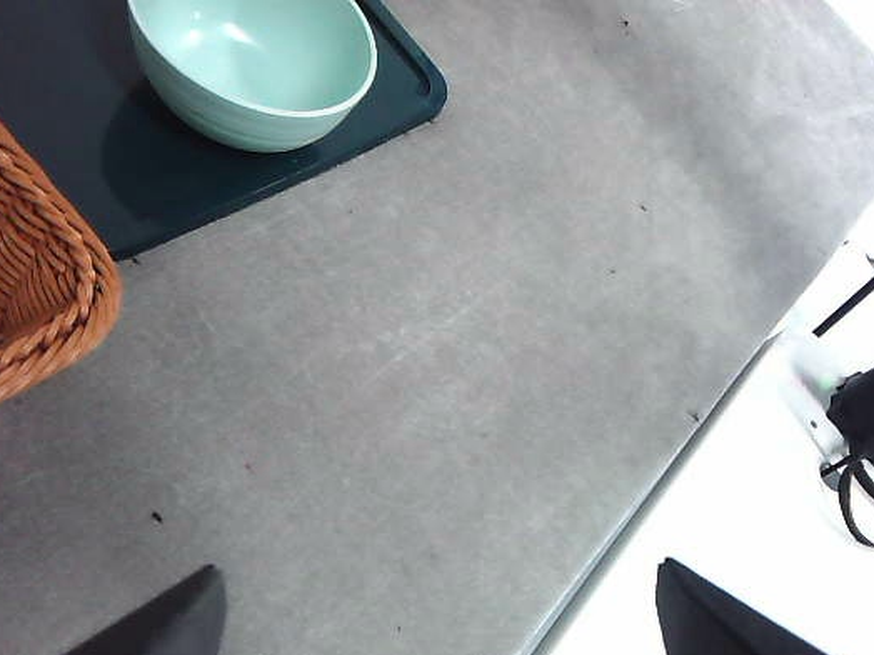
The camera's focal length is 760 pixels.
Input: Horizontal alignment with the basket at (9, 290) requires moving which way, left or right?
Output: left
Input: What planar move lines the claw up with the pale green bowl at (266, 75), no forward motion (inches)? Round it.
Output: 4 inches to the left, 4 inches up
Input: If the hand keeps moving straight where it points, how far until the fingertips are level with the pale green bowl at (266, 75) (inches)? Round it.
Output: about 14 inches
Input: Along the gripper's forward direction, how far do the fingertips have left to the basket at (9, 290) (inches)? Round it.
Output: about 7 inches
